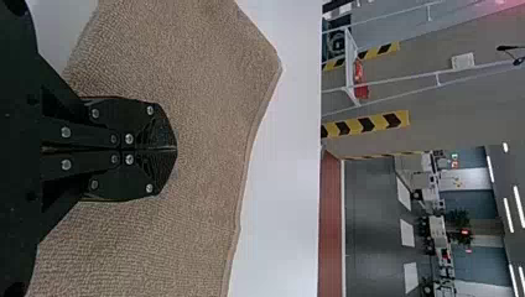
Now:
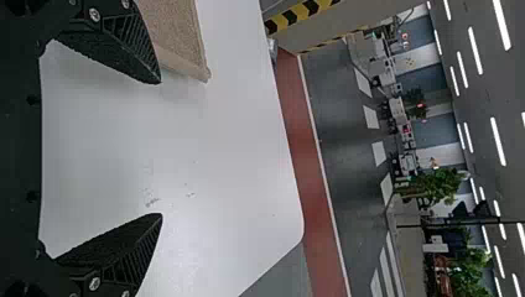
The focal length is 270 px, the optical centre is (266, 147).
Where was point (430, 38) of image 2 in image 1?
[482, 163]
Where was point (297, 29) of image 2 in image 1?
[348, 140]
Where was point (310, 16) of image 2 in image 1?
[363, 132]
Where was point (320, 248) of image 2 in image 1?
out of view
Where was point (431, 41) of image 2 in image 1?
[483, 166]
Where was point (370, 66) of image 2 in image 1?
[414, 177]
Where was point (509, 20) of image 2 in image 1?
out of view
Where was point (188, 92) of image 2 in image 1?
out of view
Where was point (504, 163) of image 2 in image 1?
out of view
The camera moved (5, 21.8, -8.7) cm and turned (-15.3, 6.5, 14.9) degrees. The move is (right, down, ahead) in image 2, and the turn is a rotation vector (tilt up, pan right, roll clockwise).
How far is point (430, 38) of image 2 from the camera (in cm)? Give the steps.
In image 1: (482, 163)
Lens distortion: small
Corrected for the turn = (482, 163) rotated by (15.3, -6.5, -14.9) degrees = (432, 41)
Shift in y = 41 - 38 = 3 px, too small to triangulate
Estimated depth ~ 1208.4 cm
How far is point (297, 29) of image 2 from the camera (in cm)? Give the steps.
In image 1: (348, 140)
Lens distortion: small
Corrected for the turn = (348, 140) rotated by (15.3, -6.5, -14.9) degrees = (305, 50)
Shift in y = 50 - 29 = 21 px
Pixels from centre = 50 - 147 = -97 px
Depth = (focal length * move down - pixels from centre * move ahead) / shift = (270 * 21.8 - (-97) * (-8.7)) / 21 = (5886 - 843.9) / 21 = 5042.1 / 21 = 240.1 cm
